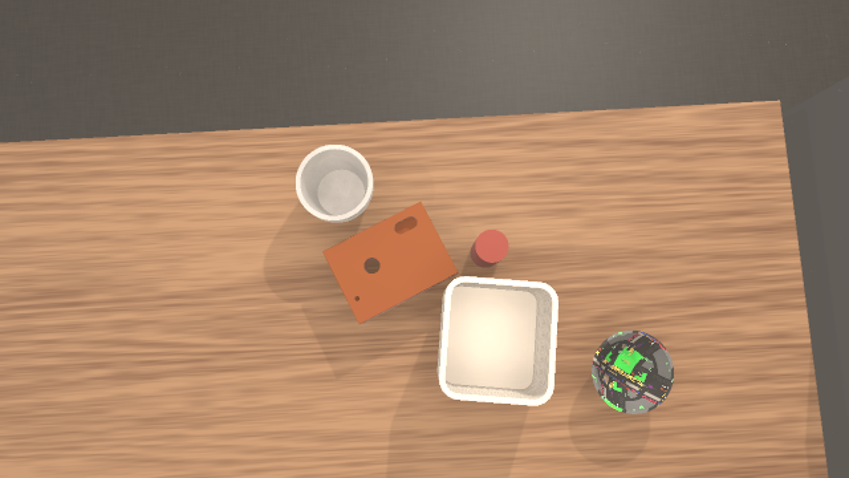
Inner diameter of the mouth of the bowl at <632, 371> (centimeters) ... 7.9
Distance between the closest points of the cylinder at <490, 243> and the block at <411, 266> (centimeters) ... 2.3
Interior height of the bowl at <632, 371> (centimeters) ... 3.5
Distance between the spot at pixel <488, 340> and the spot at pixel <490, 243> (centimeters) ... 11.9
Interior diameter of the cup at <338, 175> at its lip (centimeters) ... 7.1
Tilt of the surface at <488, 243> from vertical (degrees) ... 90
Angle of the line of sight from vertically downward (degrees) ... 7
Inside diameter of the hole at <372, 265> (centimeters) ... 1.7
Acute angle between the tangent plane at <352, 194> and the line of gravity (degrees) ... 90
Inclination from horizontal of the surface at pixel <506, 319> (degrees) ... 0
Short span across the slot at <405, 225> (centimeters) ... 1.3
